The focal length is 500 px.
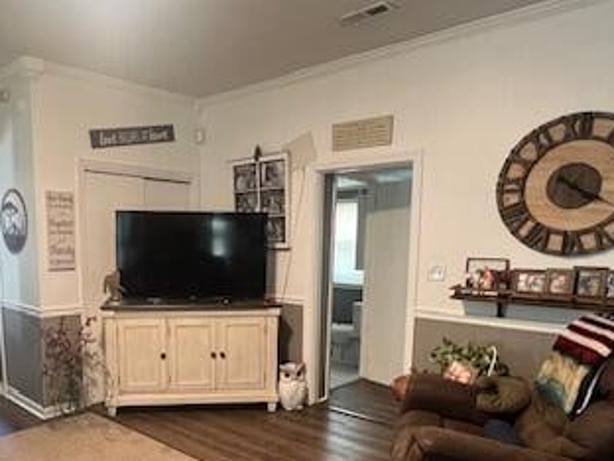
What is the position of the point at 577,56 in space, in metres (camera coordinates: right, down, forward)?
(1.44, -0.91, 3.31)

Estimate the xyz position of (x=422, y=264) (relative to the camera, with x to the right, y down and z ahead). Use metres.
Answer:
(0.77, 0.28, 3.72)

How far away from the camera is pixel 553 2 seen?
11.0 feet

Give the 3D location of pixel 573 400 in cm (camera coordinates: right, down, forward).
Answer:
(111, 76, 228)

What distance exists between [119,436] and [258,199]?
2.34 metres

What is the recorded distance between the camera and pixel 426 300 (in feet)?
12.1

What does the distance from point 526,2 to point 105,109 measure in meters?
3.01

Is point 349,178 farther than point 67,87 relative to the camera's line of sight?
Yes

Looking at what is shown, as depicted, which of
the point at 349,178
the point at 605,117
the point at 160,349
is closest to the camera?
the point at 605,117

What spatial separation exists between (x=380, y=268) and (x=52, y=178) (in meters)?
3.09

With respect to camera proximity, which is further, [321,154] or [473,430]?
[321,154]

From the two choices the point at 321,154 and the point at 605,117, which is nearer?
the point at 605,117

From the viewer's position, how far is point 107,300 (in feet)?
13.2

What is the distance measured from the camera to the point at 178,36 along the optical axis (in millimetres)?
3463

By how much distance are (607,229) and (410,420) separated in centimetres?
156

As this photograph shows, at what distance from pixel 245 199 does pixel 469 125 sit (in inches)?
75.7

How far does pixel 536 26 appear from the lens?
3436 millimetres

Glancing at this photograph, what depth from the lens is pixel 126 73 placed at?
409 centimetres

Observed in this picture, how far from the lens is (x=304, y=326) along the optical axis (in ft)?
13.9

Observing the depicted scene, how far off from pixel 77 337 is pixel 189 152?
209 cm

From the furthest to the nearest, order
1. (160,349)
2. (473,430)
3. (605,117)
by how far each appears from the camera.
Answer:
(160,349) → (605,117) → (473,430)

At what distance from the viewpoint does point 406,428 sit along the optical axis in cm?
240

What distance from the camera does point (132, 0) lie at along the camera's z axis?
2.91m
